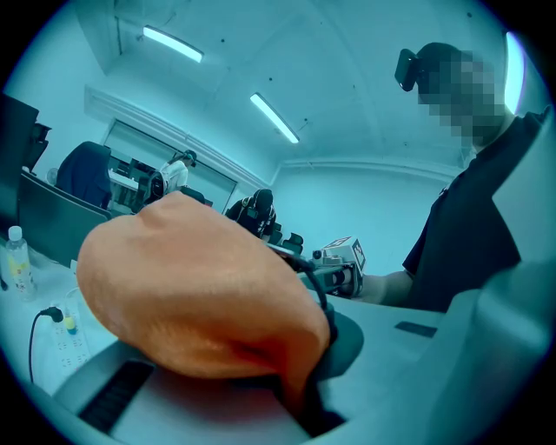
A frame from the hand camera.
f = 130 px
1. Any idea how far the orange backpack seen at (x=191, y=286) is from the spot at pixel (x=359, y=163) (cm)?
276 cm.
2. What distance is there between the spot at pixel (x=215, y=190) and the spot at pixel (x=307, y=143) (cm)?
257 cm.
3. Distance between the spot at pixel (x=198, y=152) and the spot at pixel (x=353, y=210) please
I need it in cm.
343 cm.
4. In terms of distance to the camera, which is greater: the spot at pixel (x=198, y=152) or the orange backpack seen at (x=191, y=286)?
The spot at pixel (x=198, y=152).
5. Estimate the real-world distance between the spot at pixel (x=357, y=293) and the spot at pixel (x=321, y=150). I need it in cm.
316 cm.
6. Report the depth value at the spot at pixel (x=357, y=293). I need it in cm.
20 cm.
